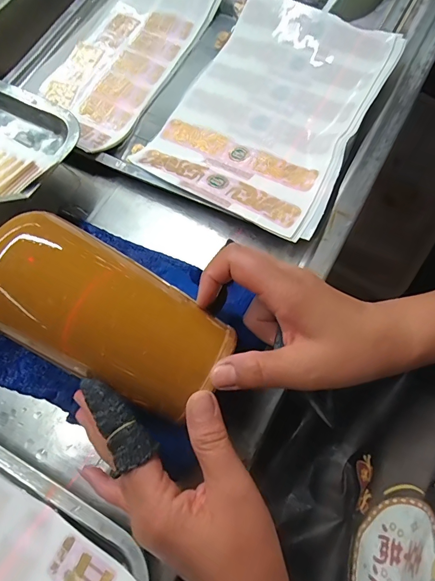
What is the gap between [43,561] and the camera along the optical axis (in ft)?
0.90

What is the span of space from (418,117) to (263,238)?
0.89m

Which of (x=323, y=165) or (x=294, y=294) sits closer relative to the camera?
(x=294, y=294)

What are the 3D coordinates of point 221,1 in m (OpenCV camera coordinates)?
(0.005, -0.365, 0.476)

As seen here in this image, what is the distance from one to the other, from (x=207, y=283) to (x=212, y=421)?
0.278 feet

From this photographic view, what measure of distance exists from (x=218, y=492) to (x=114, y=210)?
0.29 meters

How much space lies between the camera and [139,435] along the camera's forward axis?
0.22 metres

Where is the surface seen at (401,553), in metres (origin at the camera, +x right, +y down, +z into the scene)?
(0.112, 0.161, 0.235)

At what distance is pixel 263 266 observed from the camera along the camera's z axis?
23.4 centimetres

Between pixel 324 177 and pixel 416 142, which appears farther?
pixel 416 142

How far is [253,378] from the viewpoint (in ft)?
0.72

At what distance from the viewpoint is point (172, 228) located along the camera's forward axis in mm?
381

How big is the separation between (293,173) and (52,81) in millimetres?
299

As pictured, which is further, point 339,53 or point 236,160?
point 339,53

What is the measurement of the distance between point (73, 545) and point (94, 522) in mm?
22

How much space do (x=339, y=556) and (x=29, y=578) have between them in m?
0.23

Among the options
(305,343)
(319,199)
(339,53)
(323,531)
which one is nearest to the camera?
(305,343)

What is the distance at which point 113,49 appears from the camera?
45.4 centimetres

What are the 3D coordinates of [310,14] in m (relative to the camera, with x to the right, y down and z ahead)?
(0.112, -0.330, 0.452)

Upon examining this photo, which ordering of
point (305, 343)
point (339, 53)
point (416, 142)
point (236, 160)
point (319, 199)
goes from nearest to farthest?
point (305, 343) < point (319, 199) < point (236, 160) < point (339, 53) < point (416, 142)

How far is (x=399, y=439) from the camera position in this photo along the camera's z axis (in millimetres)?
272

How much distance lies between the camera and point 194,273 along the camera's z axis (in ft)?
1.18

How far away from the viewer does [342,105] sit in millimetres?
408
